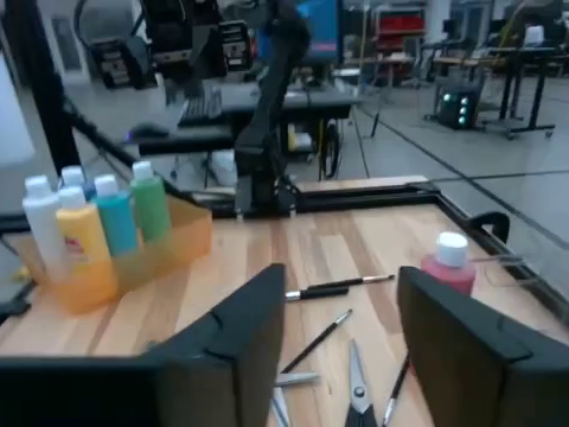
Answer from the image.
Estimate the true distance between pixel (443, 214) and pixel (191, 233).
=> approx 48.9 cm
Pixel (160, 268) is less than 40 cm from camera, true? Write 1 for yes and 0 for no.
=> 0
200 cm: is pixel (191, 233) farther than that from the camera? Write 1 for yes and 0 for no.
=> 0
Camera-to-pixel (568, 141) range?
=> Close to 407.9 cm.
